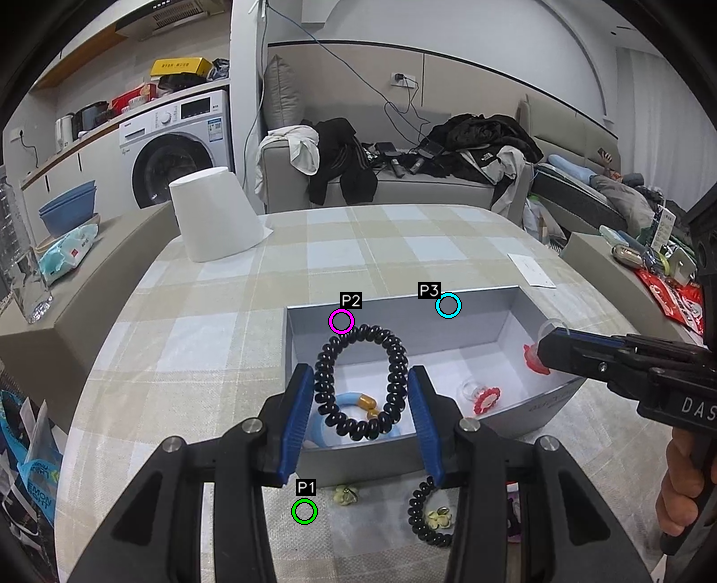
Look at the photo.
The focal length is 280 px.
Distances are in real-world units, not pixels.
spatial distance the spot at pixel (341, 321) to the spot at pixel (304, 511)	0.125 m
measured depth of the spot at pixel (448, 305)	0.193 m
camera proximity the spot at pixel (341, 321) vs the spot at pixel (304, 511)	the spot at pixel (304, 511)
